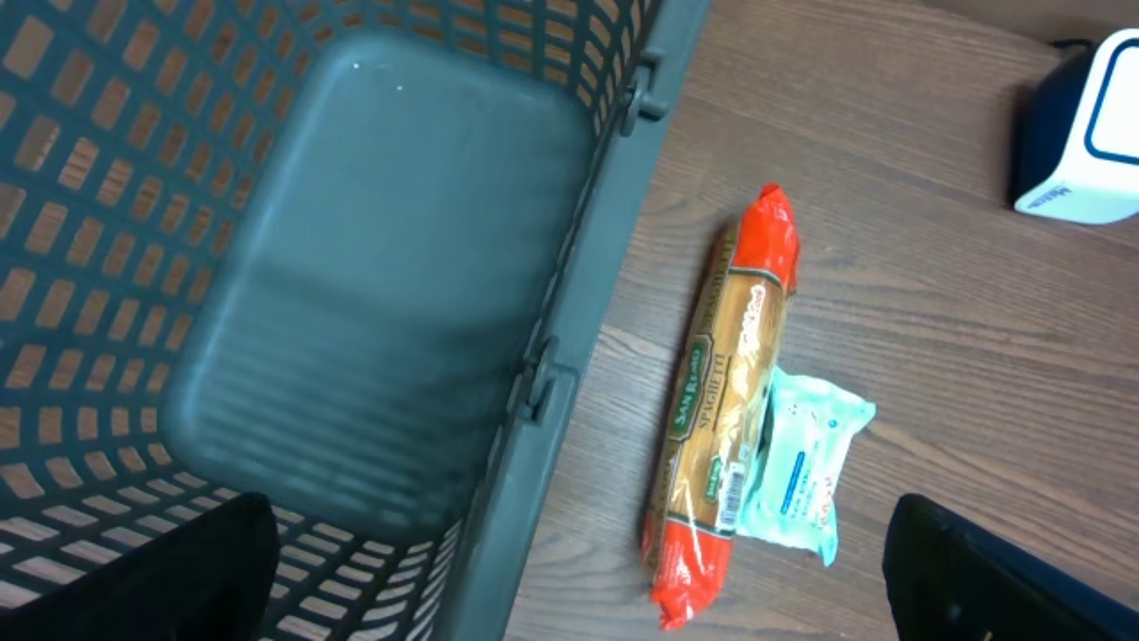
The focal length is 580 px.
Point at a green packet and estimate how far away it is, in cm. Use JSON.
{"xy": [815, 417], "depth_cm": 42.3}
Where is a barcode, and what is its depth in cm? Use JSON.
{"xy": [734, 495], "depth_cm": 38.8}
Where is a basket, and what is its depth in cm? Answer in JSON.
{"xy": [326, 184], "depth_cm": 44.1}
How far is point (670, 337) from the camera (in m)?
0.458
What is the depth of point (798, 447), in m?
0.418
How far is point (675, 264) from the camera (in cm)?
46.8
